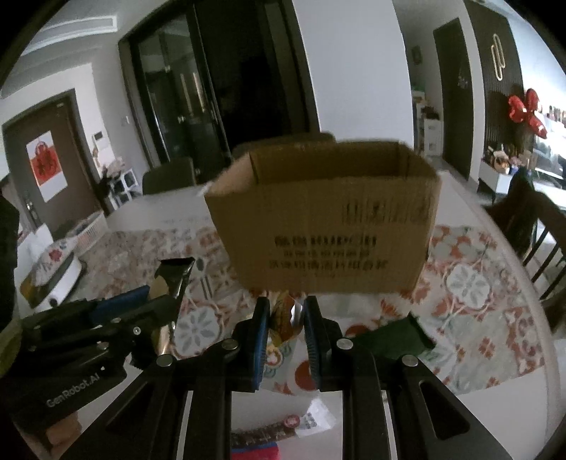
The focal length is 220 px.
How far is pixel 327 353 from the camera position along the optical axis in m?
0.071

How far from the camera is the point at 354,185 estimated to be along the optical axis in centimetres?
16.6

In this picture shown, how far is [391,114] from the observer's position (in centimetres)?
102.3

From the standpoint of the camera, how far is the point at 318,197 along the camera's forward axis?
181 millimetres

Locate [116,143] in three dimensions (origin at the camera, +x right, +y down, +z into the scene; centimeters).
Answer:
(-175.0, -103.6, 155.4)

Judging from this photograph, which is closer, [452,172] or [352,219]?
[352,219]

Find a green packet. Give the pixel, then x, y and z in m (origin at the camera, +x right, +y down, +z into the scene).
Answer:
(396,335), at (0.113, 0.094, 0.189)

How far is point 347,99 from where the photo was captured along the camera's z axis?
1.041 metres

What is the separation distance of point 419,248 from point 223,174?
0.231 meters

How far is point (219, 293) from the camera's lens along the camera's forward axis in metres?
0.303

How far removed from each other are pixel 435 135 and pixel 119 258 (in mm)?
3708

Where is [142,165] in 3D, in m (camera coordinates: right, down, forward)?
(-1.384, -0.756, 1.663)

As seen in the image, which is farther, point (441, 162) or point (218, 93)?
point (441, 162)

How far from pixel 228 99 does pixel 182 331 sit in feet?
5.268

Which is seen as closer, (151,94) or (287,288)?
(287,288)

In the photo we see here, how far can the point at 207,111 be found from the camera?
1.368 metres

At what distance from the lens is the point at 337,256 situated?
0.220 metres

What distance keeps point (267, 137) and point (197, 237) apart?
4.202 feet

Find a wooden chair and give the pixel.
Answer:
(550, 219)
